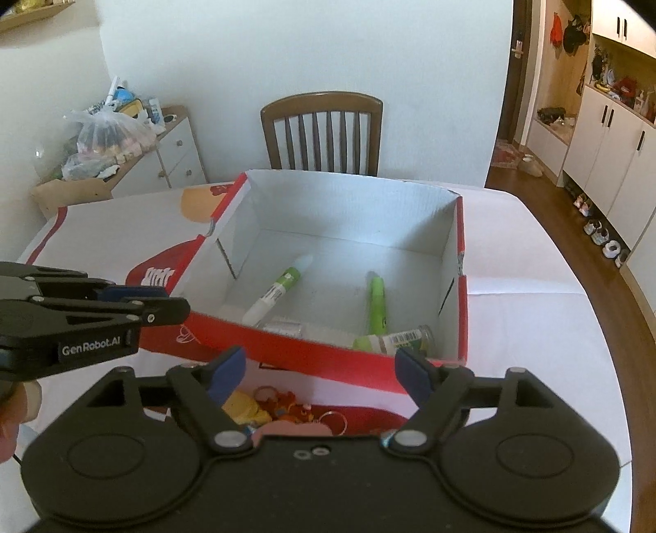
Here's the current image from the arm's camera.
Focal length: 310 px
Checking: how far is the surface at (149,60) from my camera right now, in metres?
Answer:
0.829 metres
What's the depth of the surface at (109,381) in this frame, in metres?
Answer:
0.071 metres
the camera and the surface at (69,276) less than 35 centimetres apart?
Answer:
yes
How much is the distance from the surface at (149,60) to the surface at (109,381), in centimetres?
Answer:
133.7 centimetres
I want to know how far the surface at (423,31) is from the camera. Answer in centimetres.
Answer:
76.6 centimetres
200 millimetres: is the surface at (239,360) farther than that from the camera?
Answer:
no
